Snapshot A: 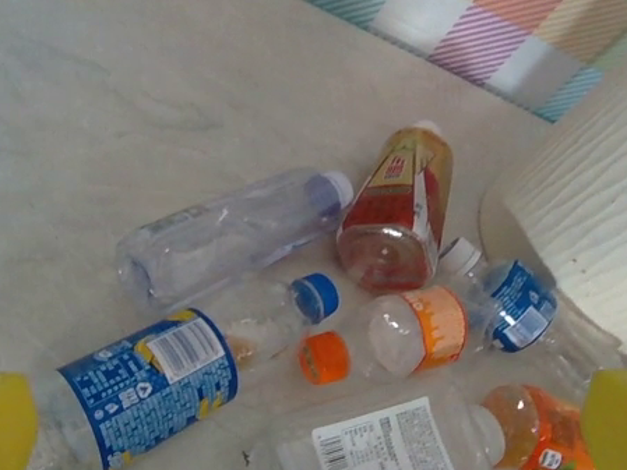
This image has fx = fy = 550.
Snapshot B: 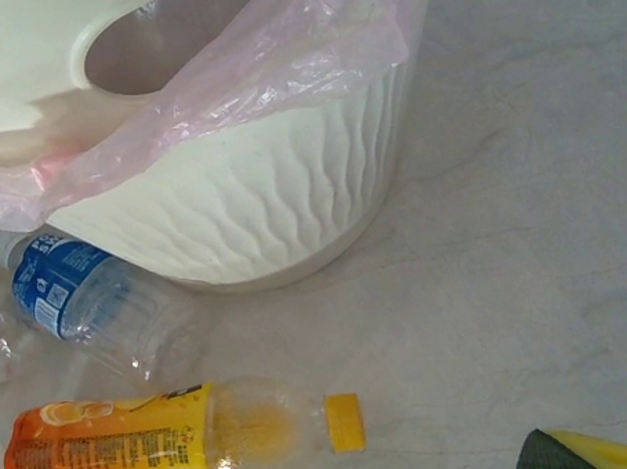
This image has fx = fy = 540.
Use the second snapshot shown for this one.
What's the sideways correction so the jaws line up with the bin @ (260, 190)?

0.5 cm right

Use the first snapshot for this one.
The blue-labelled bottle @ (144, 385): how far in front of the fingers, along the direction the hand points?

~12.4 cm

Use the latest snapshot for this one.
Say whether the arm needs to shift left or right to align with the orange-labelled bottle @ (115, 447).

left

